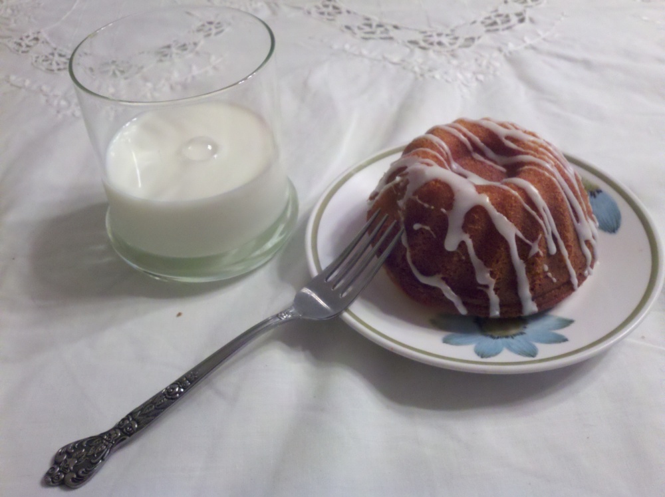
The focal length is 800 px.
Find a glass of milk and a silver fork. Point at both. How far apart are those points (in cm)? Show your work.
Glass of milk: at (187, 140), depth ≈ 32.9 cm
Silver fork: at (302, 307), depth ≈ 31.1 cm
Gap across the image ≈ 8.3 cm
Depth gap = 32.9 − 31.1 = 1.8 cm
Total distance = √(gap across the image² + depth gap²) = √(8.3² + 1.8²) = 8.5 cm
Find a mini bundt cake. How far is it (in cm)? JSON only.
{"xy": [487, 221], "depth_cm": 30.5}
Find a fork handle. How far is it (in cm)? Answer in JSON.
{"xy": [141, 416], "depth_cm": 28.4}
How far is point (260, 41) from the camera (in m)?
0.34
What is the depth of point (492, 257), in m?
0.31
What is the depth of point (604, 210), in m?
0.34
